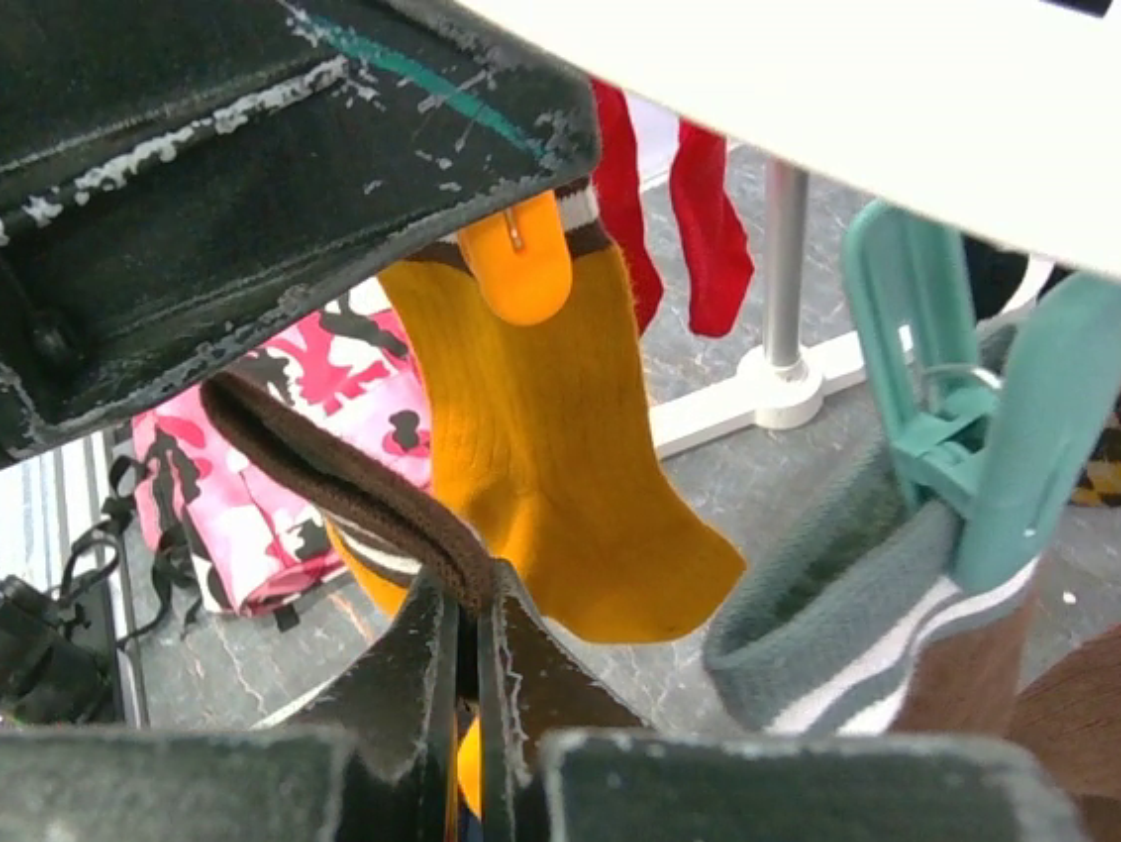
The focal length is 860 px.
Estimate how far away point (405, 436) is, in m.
0.624
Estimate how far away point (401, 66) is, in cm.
9.8
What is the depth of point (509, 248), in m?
0.126
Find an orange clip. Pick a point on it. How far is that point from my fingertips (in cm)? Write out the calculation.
Where the fingertips would meet: pixel (472, 574), depth ≈ 15.0 cm
Orange clip: pixel (517, 256), depth ≈ 12.8 cm
Ahead = object depth - fingertip depth = 12.8 - 15.0 = -2.2 cm
Right of the fingertips ≈ 0.7 cm
Down from the fingertips ≈ -5.0 cm
Straight-line distance = √(ahead² + right² + down²) = √((-2.2)² + 0.7² + (-5.0)²) = 5.5 cm
